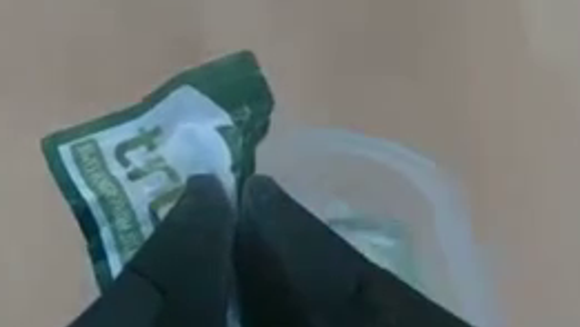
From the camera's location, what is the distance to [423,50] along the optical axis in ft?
0.979

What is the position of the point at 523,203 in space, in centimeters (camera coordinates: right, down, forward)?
(8.3, 1.4, 28.5)

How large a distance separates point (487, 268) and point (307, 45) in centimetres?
10.1

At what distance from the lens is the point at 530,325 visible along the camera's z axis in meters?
0.264

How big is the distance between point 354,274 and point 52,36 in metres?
0.188

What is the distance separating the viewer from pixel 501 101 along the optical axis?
0.991ft

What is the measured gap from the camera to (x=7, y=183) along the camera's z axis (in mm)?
210

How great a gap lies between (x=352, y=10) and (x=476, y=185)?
0.268 ft

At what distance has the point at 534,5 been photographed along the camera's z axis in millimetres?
334

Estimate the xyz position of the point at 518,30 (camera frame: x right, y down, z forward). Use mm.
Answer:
(94, -57, 323)

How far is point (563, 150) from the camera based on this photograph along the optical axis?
303mm

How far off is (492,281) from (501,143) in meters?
0.056

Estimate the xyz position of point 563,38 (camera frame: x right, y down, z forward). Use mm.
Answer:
(114, -54, 331)

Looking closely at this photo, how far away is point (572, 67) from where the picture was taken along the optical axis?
12.83 inches

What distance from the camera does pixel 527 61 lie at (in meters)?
0.317

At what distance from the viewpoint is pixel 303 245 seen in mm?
86

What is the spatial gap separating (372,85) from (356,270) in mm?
206
